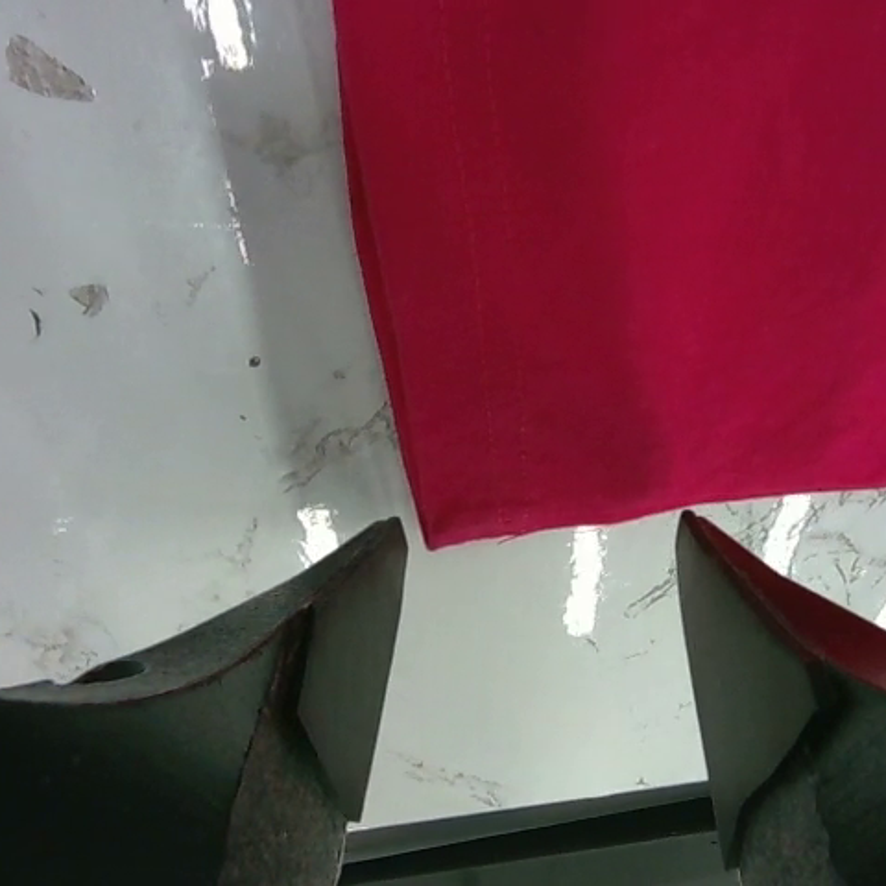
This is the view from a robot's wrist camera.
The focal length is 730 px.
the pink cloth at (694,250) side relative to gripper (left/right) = right
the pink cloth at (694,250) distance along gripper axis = 0.030 m
